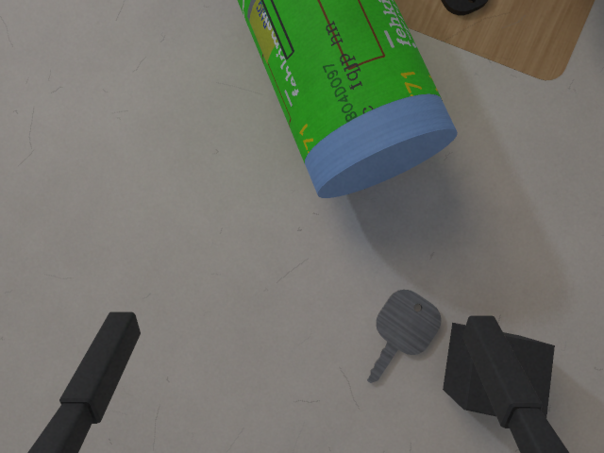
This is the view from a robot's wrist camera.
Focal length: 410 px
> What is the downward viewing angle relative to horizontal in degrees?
82
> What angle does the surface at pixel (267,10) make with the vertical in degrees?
43
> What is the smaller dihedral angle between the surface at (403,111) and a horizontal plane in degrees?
13
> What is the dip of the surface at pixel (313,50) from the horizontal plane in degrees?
25
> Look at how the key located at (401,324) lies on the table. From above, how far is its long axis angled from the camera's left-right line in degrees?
55
